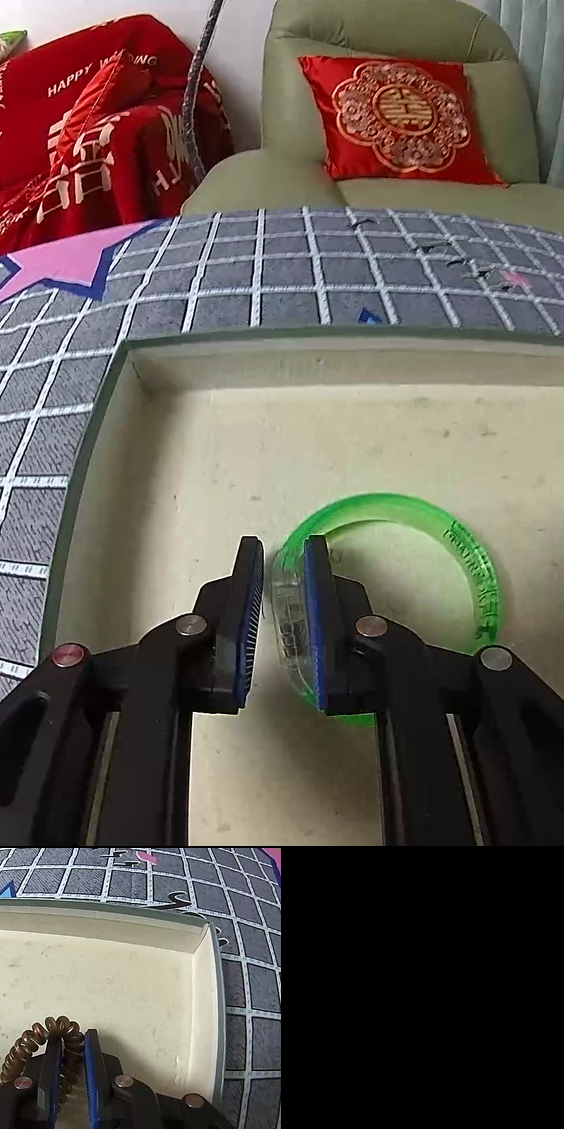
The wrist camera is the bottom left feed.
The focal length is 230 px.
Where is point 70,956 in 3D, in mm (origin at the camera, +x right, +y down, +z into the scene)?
(-47, -22, 151)

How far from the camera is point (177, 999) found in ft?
0.493

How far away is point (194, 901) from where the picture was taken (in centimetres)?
19.4

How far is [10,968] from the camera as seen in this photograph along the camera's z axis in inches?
5.54

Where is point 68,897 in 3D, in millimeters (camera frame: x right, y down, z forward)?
(-58, -78, 179)

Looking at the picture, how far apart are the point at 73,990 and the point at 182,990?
7.1 cm

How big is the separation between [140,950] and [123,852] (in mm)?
127

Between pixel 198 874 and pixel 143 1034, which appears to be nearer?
pixel 143 1034

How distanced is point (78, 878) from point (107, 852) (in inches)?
2.08

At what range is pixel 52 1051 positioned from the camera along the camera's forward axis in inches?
3.51

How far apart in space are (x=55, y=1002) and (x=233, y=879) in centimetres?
22.1

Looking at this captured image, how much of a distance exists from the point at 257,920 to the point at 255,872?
0.091 m

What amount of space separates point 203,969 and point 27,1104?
121 mm

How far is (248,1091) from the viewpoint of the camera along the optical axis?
0.436 ft

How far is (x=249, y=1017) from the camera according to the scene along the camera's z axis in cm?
15.5

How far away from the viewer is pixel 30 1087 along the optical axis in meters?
0.065

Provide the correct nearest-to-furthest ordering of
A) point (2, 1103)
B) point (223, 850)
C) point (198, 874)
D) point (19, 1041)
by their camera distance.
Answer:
point (2, 1103), point (19, 1041), point (198, 874), point (223, 850)

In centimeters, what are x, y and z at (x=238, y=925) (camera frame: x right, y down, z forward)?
(9.2, -5.3, 19.1)

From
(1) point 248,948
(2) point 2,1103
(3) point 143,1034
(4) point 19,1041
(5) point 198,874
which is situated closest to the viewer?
(2) point 2,1103

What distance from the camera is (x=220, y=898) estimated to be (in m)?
0.202

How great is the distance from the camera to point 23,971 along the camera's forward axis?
0.141 metres

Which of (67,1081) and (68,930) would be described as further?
(68,930)

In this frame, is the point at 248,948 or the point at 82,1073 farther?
the point at 248,948
